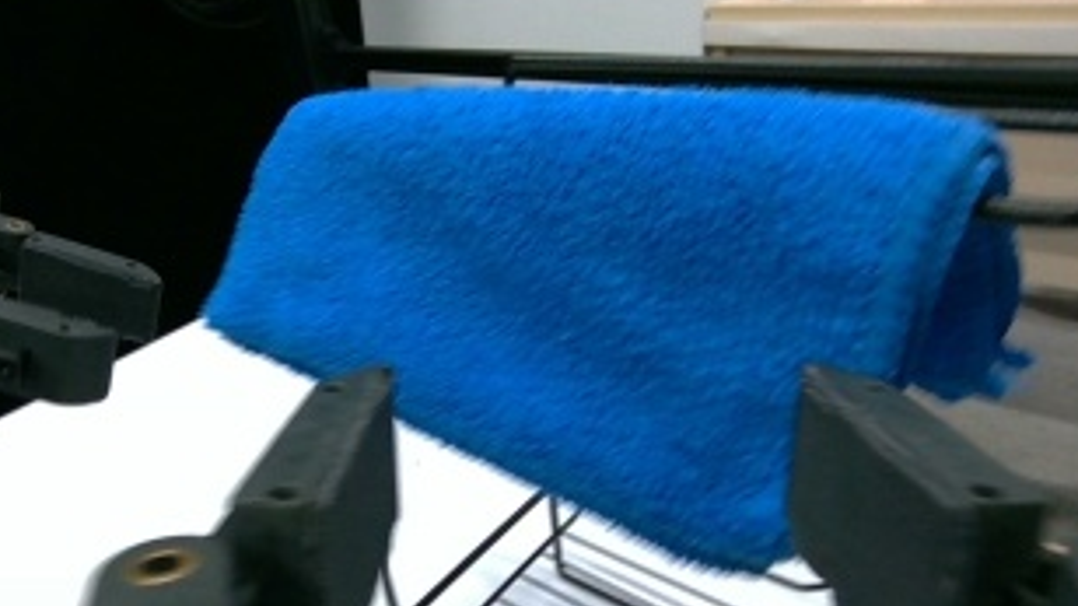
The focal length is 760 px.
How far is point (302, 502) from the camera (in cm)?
7.1
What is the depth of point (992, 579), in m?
0.066
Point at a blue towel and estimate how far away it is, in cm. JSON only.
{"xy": [596, 253], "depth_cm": 14.2}
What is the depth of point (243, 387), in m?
0.608
